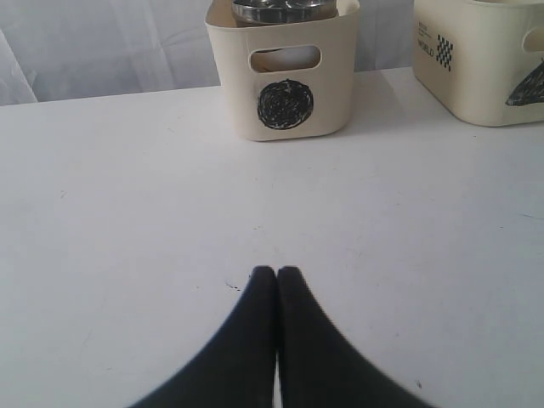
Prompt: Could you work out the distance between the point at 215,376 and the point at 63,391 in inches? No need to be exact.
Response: 10

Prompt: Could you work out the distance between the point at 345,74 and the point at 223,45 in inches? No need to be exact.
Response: 6

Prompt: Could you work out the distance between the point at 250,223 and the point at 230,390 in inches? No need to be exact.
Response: 13

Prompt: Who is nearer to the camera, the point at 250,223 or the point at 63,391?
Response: point at 63,391

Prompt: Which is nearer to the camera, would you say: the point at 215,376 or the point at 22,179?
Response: point at 215,376

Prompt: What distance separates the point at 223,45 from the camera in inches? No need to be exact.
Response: 18

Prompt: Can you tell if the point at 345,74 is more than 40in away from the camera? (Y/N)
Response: N

